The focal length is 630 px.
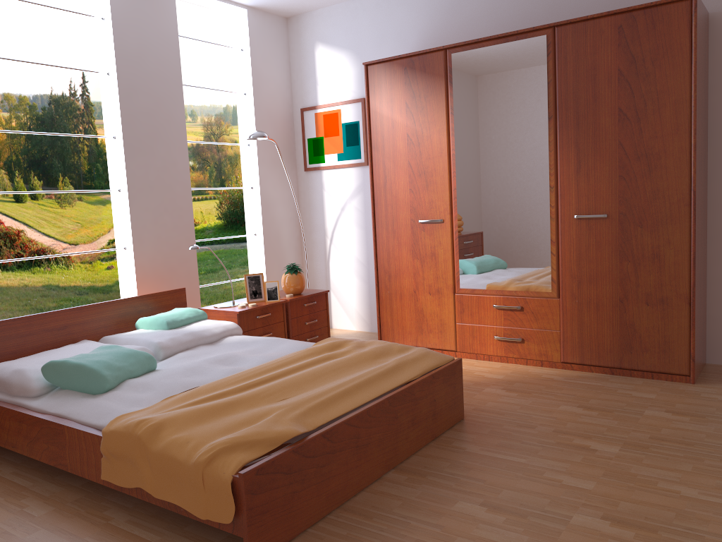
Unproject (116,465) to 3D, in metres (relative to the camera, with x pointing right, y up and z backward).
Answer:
(-0.85, -0.68, -2.18)

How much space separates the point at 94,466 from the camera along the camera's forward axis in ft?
7.46

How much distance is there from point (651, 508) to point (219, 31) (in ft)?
20.0

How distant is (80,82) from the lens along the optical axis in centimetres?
579

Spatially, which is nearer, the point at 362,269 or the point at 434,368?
the point at 434,368

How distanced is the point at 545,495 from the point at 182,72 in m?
5.63

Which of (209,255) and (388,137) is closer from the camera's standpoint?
(388,137)

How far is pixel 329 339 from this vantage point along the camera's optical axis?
3.33 m

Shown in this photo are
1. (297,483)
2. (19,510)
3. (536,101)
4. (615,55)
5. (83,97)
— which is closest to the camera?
(297,483)

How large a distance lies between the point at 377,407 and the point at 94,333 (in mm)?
1975

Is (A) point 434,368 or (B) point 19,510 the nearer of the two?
(B) point 19,510

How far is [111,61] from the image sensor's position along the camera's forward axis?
393cm

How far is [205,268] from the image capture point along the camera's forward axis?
21.9ft

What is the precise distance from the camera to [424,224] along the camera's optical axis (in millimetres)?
4143

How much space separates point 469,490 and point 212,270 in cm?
494

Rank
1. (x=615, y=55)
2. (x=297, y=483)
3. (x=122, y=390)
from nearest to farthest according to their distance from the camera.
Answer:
(x=297, y=483) → (x=122, y=390) → (x=615, y=55)

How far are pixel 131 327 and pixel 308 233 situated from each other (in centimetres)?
194

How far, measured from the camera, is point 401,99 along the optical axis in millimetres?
4128

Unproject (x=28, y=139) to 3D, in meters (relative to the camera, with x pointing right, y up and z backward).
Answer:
(-2.92, 1.16, -5.50)

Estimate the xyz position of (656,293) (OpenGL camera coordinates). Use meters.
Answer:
(1.59, -0.12, -3.37)

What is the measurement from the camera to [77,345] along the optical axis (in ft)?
10.7

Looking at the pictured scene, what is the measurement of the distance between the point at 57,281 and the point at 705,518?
5.42 metres

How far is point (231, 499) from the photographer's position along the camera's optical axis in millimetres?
1823
